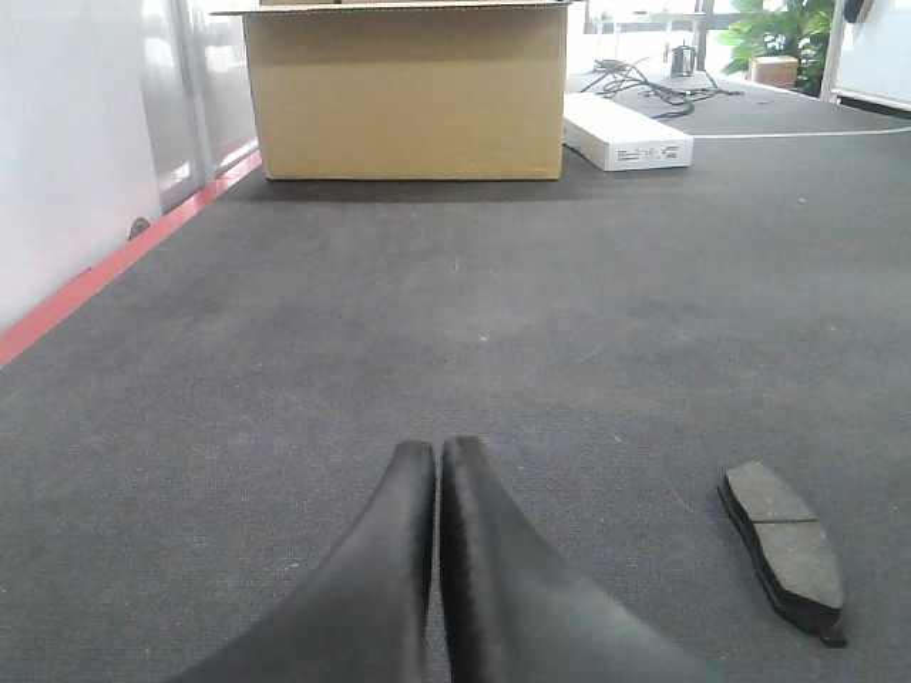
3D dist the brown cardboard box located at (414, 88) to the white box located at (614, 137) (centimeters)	33
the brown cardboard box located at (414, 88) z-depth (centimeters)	102
